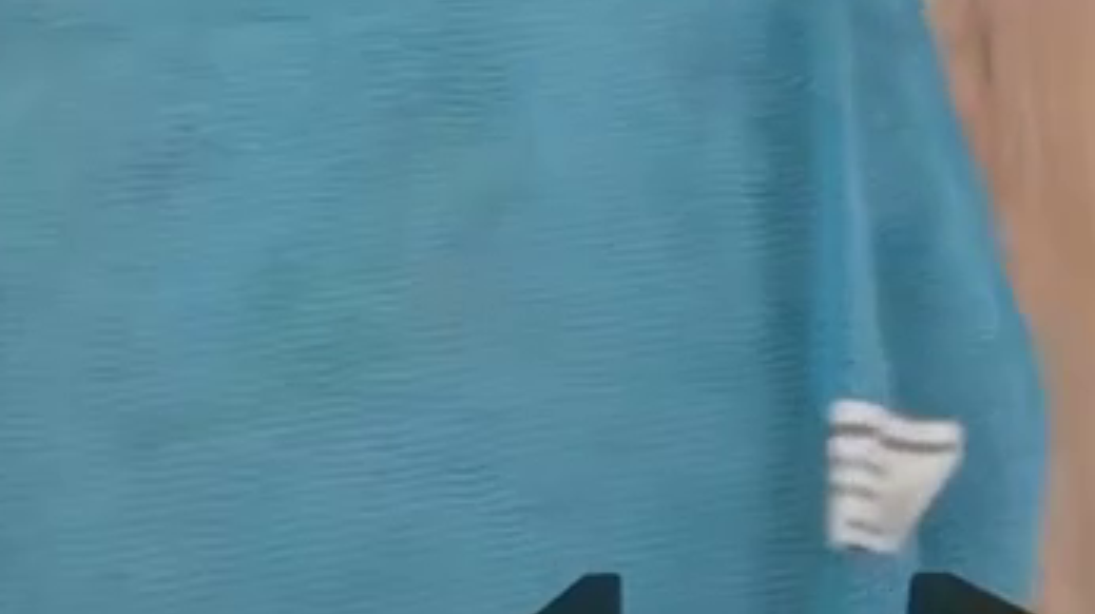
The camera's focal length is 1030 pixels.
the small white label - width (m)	0.02
